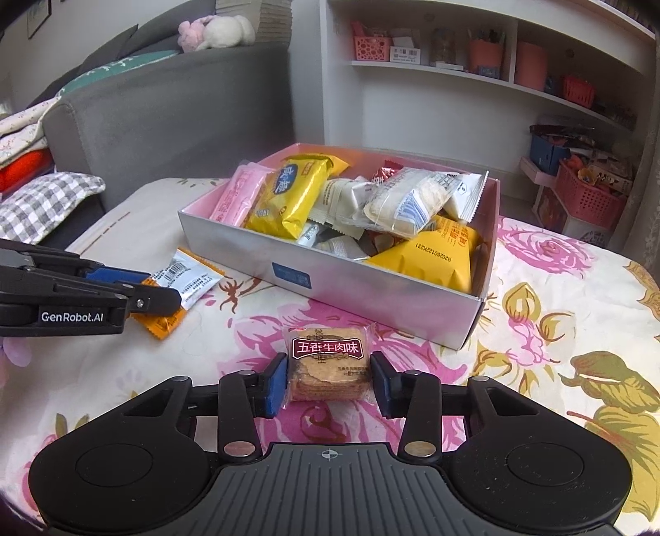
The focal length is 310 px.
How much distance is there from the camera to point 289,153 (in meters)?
0.35

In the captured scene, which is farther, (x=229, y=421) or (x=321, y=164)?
(x=321, y=164)

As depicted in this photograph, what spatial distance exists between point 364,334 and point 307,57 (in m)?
1.11

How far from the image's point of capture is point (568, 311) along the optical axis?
7.87 inches

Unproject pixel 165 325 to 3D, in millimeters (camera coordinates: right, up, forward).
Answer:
(-112, -28, 186)

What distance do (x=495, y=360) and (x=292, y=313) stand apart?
14.2 cm

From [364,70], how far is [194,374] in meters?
1.09

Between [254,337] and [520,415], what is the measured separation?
0.553 ft

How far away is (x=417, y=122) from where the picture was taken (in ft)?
3.24

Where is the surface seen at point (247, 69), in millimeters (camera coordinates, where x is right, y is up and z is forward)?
(-231, 602, 681)

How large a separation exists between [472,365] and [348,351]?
0.306ft

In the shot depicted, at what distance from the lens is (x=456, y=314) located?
165 millimetres

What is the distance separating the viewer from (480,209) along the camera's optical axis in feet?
0.92

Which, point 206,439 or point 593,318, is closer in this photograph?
point 206,439

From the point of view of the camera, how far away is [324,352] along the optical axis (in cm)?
13.4

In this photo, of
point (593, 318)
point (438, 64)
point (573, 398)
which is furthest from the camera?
point (438, 64)

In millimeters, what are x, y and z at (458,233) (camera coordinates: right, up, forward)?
(88, 35, 198)

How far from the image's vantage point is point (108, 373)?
0.576 feet

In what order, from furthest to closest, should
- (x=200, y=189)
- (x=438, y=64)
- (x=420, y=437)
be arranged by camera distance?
(x=438, y=64) > (x=200, y=189) > (x=420, y=437)

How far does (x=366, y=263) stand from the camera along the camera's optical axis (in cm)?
17.7

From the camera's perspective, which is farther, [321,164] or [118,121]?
[118,121]

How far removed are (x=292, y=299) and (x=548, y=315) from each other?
203 millimetres

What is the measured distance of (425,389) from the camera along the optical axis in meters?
0.08
